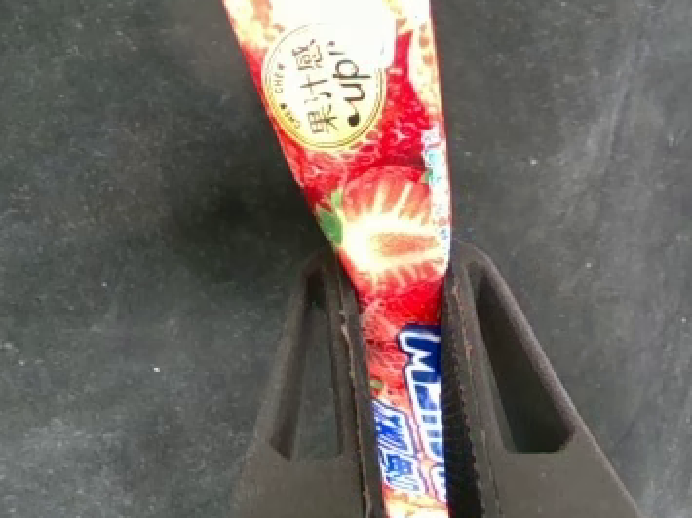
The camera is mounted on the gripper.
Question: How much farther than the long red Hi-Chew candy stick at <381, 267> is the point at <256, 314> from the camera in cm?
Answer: Roughly 3.7 cm.

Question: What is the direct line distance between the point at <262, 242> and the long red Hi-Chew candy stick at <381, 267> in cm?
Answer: About 4.2 cm, straight-line.

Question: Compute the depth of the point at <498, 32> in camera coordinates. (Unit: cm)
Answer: The camera is 16.1 cm from the point at <498, 32>.

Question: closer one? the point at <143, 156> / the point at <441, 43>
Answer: Looks like the point at <143, 156>.

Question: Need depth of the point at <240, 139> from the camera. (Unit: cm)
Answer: Its depth is about 12.9 cm.

